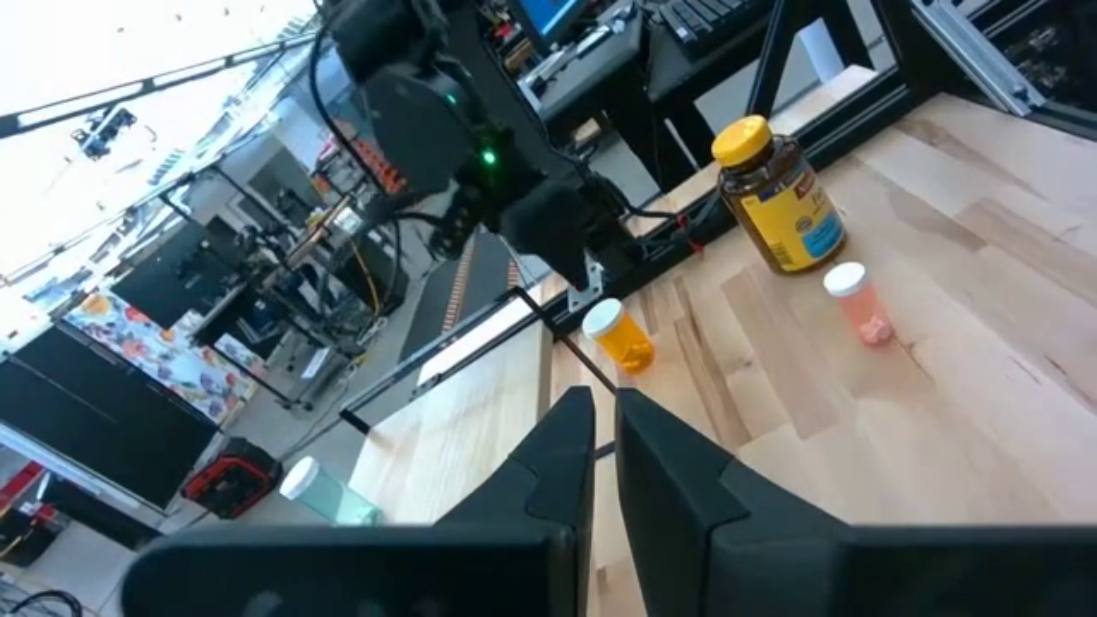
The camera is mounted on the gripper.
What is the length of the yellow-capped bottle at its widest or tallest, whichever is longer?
5.4 inches

